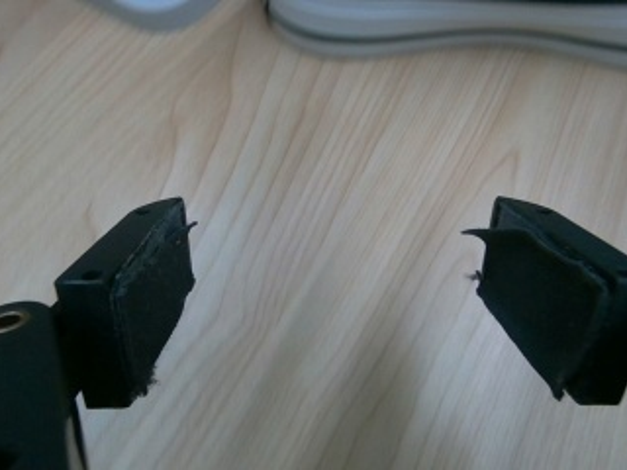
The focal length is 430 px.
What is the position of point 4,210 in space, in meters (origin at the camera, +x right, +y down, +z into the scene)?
(-0.117, -0.009, 0.159)

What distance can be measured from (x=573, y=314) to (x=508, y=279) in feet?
0.061

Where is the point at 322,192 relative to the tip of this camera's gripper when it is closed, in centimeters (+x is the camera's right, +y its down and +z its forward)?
(0.0, -1.1, 5.2)

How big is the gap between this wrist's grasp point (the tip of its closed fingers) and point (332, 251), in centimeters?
4.4

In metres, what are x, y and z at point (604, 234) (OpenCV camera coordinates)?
(0.105, 0.000, 0.153)

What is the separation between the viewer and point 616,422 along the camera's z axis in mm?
128

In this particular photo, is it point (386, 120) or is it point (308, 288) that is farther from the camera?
point (386, 120)

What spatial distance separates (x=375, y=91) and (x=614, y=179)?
10.0 cm

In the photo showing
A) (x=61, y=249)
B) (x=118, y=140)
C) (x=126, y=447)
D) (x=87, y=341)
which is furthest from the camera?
(x=118, y=140)

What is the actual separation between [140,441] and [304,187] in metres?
0.100

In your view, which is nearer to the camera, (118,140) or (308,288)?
(308,288)

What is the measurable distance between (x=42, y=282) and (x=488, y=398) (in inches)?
6.05

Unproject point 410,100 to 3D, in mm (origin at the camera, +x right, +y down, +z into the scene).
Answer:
(41, -57, 180)

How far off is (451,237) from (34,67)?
19.6 centimetres

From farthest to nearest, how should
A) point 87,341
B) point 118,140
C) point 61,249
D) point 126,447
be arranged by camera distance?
point 118,140
point 61,249
point 126,447
point 87,341

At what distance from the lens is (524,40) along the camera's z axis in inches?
7.43

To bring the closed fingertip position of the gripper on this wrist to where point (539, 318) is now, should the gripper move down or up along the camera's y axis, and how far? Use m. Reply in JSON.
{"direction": "down", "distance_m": 0.021}

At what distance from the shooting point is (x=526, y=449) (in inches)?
4.96

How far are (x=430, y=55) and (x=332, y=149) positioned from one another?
0.069 metres

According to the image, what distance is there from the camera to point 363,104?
0.179 metres

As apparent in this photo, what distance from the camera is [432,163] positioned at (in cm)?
16.6

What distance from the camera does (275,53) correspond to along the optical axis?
0.193m

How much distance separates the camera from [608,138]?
171 millimetres

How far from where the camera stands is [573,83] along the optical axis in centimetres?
18.4

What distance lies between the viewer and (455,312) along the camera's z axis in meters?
0.142

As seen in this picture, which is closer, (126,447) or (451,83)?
(126,447)

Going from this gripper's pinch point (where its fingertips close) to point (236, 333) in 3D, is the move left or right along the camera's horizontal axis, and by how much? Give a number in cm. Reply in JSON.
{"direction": "left", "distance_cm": 2.9}
